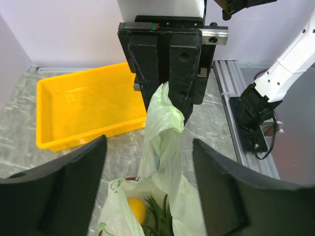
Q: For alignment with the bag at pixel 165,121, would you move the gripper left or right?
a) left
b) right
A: b) right
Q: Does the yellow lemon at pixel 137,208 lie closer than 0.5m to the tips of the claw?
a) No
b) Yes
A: b) Yes
